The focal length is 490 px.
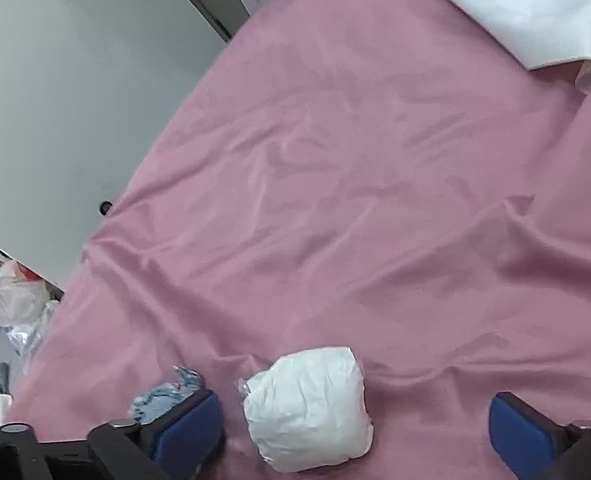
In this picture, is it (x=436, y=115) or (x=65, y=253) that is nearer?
(x=436, y=115)

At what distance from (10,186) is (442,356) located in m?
1.262

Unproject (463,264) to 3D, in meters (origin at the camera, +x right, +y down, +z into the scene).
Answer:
(0.067, 0.009, 0.192)

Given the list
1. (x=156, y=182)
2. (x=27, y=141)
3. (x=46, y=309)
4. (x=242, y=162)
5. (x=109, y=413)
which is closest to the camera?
(x=109, y=413)

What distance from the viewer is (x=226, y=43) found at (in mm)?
1515

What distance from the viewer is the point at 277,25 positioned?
436mm

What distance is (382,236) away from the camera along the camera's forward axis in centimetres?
22.7

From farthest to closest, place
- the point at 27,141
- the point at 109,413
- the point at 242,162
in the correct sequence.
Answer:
the point at 27,141 → the point at 242,162 → the point at 109,413

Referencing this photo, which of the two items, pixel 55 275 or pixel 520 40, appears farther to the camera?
pixel 55 275

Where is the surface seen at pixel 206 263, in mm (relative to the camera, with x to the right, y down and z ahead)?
(-54, 13, 295)

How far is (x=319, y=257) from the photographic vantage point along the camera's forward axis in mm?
243

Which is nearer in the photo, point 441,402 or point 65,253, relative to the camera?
point 441,402

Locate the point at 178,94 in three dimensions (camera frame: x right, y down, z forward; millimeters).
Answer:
(-361, -441, 1436)

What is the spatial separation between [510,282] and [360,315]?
0.065m

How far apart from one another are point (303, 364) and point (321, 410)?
0.71 inches

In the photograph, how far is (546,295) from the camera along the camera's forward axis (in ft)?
0.535

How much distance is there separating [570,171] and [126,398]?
0.263m

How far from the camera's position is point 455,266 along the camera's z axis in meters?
0.194

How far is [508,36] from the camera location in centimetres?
23.4

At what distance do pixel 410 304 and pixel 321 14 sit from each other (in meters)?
0.296

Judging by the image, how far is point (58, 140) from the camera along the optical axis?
120.6 cm

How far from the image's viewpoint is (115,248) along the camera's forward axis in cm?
37.8

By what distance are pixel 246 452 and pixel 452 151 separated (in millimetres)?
169
